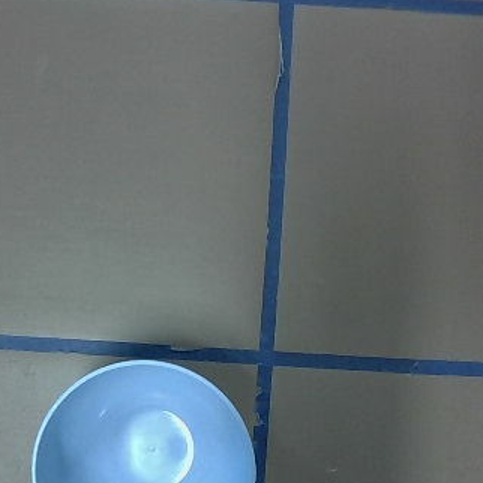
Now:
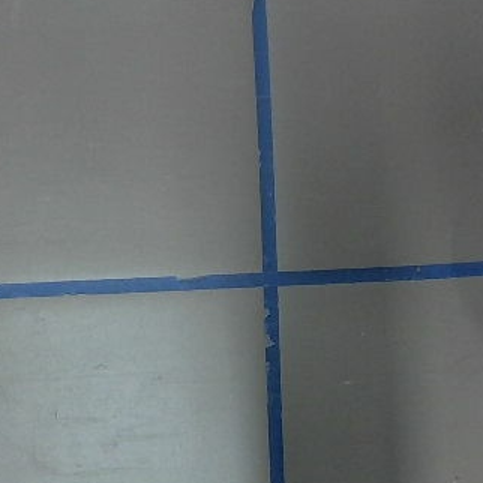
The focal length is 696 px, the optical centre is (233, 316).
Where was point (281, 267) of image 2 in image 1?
[278, 347]
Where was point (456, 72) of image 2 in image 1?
[473, 172]
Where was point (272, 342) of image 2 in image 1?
[261, 421]
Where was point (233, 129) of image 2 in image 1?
[244, 205]
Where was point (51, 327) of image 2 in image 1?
[40, 383]
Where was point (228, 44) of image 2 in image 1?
[248, 121]
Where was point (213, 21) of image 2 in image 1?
[235, 97]
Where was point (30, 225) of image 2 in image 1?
[31, 279]
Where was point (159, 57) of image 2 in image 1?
[178, 127]
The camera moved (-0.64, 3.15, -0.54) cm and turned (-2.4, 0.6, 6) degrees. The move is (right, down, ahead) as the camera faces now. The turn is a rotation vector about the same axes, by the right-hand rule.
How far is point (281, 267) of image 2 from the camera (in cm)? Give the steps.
Match in image 1: (278, 347)
Lens distortion: small
Without the rotation = (278, 347) rotated by (2.4, -0.6, -6) degrees = (272, 313)
Disparity in y = 313 - 267 = 46 px
Pixels from centre = 313 - 316 = -3 px
Depth = (focal length * move down - pixels from centre * move ahead) / disparity = (696 * 3.15 - (-3) * (-0.54)) / 46 = (2192.4 - 1.62) / 46 = 2190.78 / 46 = 47.6 cm
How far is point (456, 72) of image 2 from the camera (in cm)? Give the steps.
Match in image 1: (473, 172)
Lens distortion: small
Without the rotation = (473, 172) rotated by (2.4, -0.6, -6) degrees = (449, 118)
Disparity in y = 118 - 72 = 46 px
Pixels from centre = 118 - 316 = -198 px
Depth = (focal length * move down - pixels from centre * move ahead) / disparity = (696 * 3.15 - (-198) * (-0.54)) / 46 = (2192.4 - 106.92) / 46 = 2085.48 / 46 = 45.3 cm
